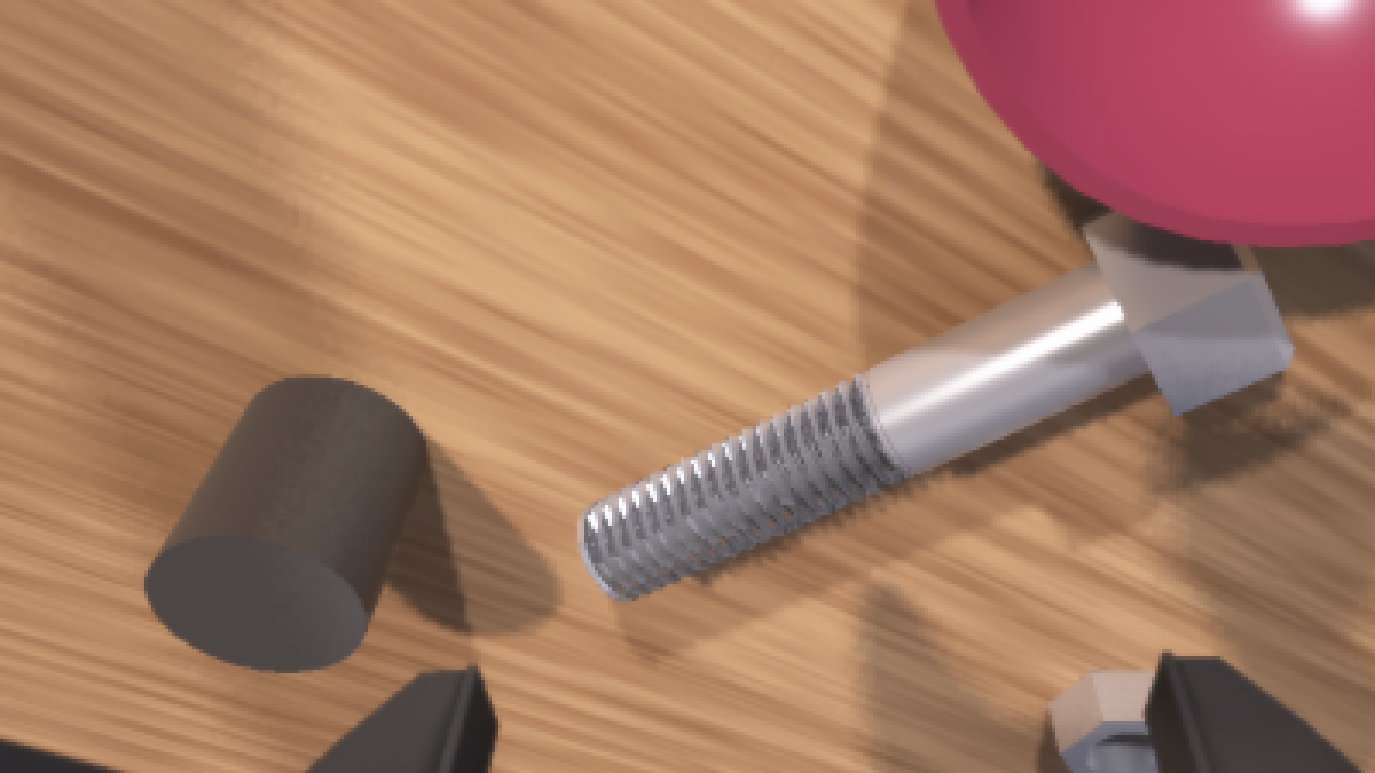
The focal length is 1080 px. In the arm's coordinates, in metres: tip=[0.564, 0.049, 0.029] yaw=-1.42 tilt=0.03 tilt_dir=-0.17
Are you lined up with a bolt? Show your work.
Bolt: pixel (953, 400)
Where the gripper would land: (806, 208)
Error right in the picture: about 0.021 m
Error up in the picture: about -0.020 m
Picture right, in the arm's axes = (cos(yaw), sin(yaw)) = (cos(-1.42), sin(-1.42)) = (0.150, -0.989)
Picture up, in the arm's axes = (-sin(yaw), cos(yaw)) = (0.989, 0.150)
Move = error right * picture right + error up * picture up = 0.021 * (0.150, -0.989) + (-0.020) * (0.989, 0.150) = (-0.017, -0.024) m
Target = tip + move = (0.564, 0.049) + (-0.017, -0.024) = (0.547, 0.025) m
Length of the move = sqrt((-0.017)^2 + (-0.024)^2) = 0.029 m
Lined up (within 0.02 m)? 0.029 >= 0.02, so no
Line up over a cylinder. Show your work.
Cylinder: pixel (293, 527)
Where the gripper would land: (806, 208)
Error right in the picture: about -0.080 m
Error up in the picture: about -0.033 m
Picture right, in the arm's axes = (cos(yaw), sin(yaw)) = (cos(-1.42), sin(-1.42)) = (0.150, -0.989)
Picture up, in the arm's axes = (-sin(yaw), cos(yaw)) = (0.989, 0.150)
Move = error right * picture right + error up * picture up = -0.080 * (0.150, -0.989) + (-0.033) * (0.989, 0.150) = (-0.045, 0.074) m
Target = tip + move = (0.564, 0.049) + (-0.045, 0.074) = (0.519, 0.123) m
Length of the move = sqrt((-0.045)^2 + 0.074^2) = 0.087 m
Lined up already (within 0.02 m)? 0.087 >= 0.02, so no
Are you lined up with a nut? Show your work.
Nut: pixel (1098, 716)
Where the gripper would land: (806, 208)
Error right in the picture: about 0.061 m
Error up in the picture: about -0.123 m
Picture right, in the arm's axes = (cos(yaw), sin(yaw)) = (cos(-1.42), sin(-1.42)) = (0.150, -0.989)
Picture up, in the arm's axes = (-sin(yaw), cos(yaw)) = (0.989, 0.150)
Move = error right * picture right + error up * picture up = 0.061 * (0.150, -0.989) + (-0.123) * (0.989, 0.150) = (-0.112, -0.079) m
Target = tip + move = (0.564, 0.049) + (-0.112, -0.079) = (0.452, -0.030) m
Length of the move = sqrt((-0.112)^2 + (-0.079)^2) = 0.137 m
Lined up (within 0.02 m)? 0.137 >= 0.02, so no
